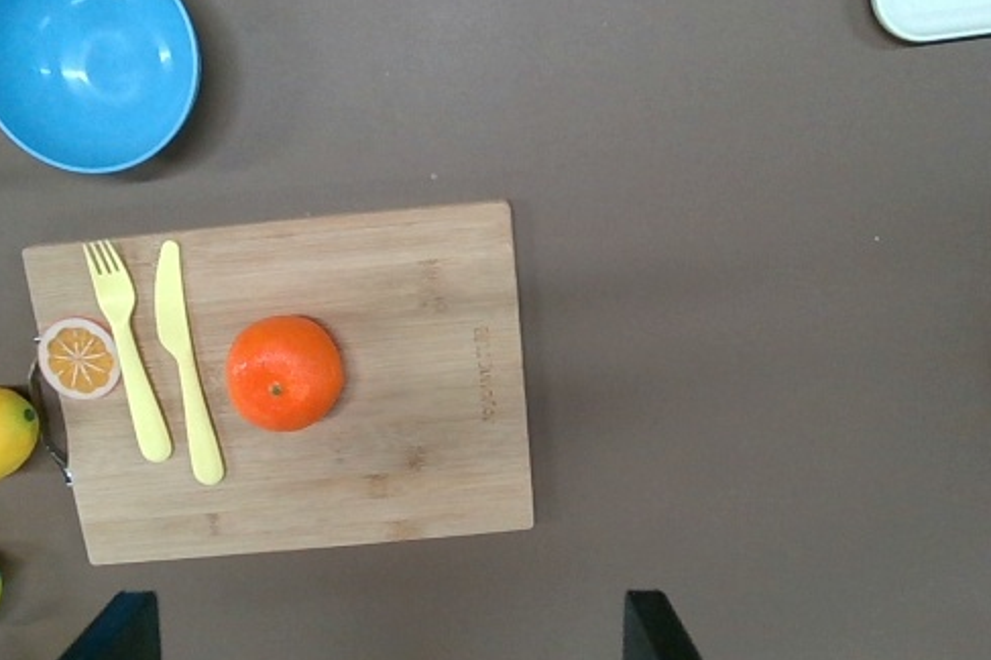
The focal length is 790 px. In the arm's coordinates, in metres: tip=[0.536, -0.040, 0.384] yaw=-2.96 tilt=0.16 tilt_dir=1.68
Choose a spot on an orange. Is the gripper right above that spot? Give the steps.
Orange: pixel (285, 363)
Where the gripper would land: (435, 262)
Error right in the picture: about -0.093 m
Error up in the picture: about -0.052 m
Picture right, in the arm's axes = (cos(yaw), sin(yaw)) = (cos(-2.96), sin(-2.96)) = (-0.984, -0.181)
Picture up, in the arm's axes = (-sin(yaw), cos(yaw)) = (0.181, -0.984)
Move = error right * picture right + error up * picture up = -0.093 * (-0.984, -0.181) + (-0.052) * (0.181, -0.984) = (0.082, 0.068) m
New position = tip + move = (0.536, -0.040) + (0.082, 0.068) = (0.618, 0.028) m
Distance to move = sqrt(0.082^2 + 0.068^2) = 0.107 m
Lined up (within 0.02 m)? 0.107 >= 0.02, so no
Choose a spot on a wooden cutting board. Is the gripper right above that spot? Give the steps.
Wooden cutting board: pixel (418, 455)
Where the gripper would land: (435, 262)
Error right in the picture: about -0.015 m
Error up in the picture: about -0.139 m
Picture right, in the arm's axes = (cos(yaw), sin(yaw)) = (cos(-2.96), sin(-2.96)) = (-0.984, -0.181)
Picture up, in the arm's axes = (-sin(yaw), cos(yaw)) = (0.181, -0.984)
Move = error right * picture right + error up * picture up = -0.015 * (-0.984, -0.181) + (-0.139) * (0.181, -0.984) = (-0.010, 0.139) m
New position = tip + move = (0.536, -0.040) + (-0.010, 0.139) = (0.526, 0.099) m
Distance to move = sqrt((-0.010)^2 + 0.139^2) = 0.139 m
Lined up (within 0.02 m)? 0.139 >= 0.02, so no
